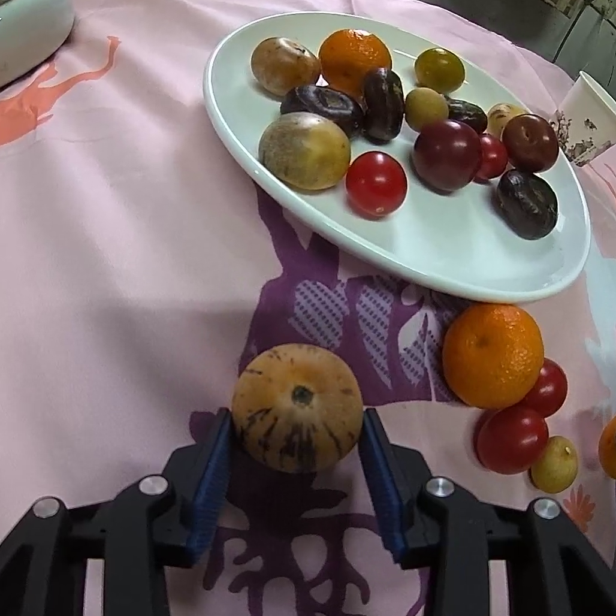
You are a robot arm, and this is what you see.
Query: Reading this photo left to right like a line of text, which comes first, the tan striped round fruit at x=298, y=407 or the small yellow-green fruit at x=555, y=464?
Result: the tan striped round fruit
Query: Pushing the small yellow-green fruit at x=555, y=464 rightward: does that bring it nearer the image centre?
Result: no
